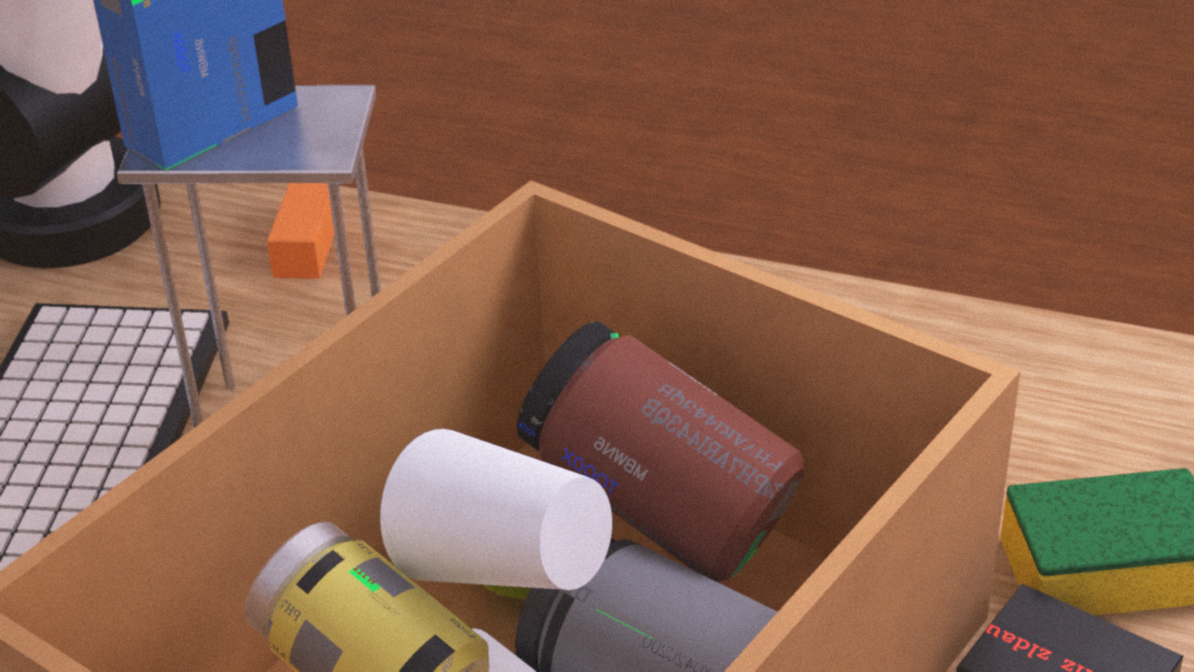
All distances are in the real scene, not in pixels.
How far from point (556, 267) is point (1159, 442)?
0.374m

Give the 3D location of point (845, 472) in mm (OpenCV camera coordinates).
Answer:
(132, 73, 1011)

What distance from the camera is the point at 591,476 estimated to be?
95.1cm

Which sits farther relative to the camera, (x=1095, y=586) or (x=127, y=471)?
(x=127, y=471)

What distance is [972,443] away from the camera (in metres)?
0.892

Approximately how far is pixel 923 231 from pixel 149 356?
1.530m

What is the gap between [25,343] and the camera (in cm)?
120.9

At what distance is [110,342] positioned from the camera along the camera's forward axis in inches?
47.71

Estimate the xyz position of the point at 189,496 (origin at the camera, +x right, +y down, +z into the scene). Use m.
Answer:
(-0.193, 0.076, 0.898)

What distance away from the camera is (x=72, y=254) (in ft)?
4.246

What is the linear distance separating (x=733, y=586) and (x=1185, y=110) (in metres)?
1.946

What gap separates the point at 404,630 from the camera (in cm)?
83.3

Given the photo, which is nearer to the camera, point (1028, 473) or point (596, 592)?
point (596, 592)

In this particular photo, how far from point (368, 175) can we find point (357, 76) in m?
0.287

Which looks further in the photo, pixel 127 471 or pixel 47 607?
pixel 127 471

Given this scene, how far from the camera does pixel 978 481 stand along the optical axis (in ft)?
3.020

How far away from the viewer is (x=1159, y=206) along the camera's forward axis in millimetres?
2566
